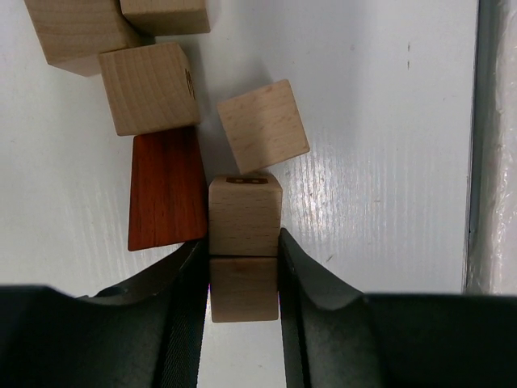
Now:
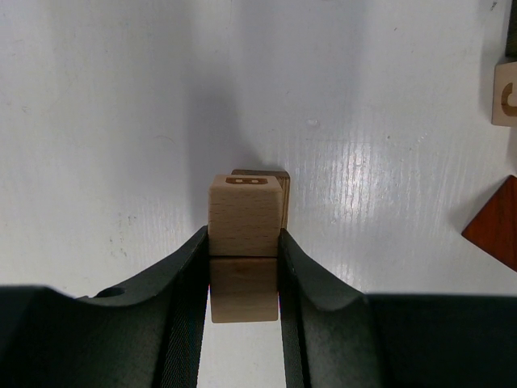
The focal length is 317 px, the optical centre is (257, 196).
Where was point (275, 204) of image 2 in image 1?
moved
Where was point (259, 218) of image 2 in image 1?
moved
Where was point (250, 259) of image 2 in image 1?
moved
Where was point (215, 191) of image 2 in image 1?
moved
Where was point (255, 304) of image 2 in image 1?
moved
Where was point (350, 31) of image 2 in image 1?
out of view
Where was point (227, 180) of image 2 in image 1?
moved
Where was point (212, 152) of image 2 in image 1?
out of view
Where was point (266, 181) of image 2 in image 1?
moved
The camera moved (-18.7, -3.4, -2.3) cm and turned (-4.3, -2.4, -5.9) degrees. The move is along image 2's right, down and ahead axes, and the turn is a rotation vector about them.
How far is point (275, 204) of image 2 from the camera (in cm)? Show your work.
In image 1: it moved, so can't triangulate
Estimated depth ~ 13.1 cm
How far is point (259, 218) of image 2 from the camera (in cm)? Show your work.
In image 1: it moved, so can't triangulate
Estimated depth ~ 13.2 cm
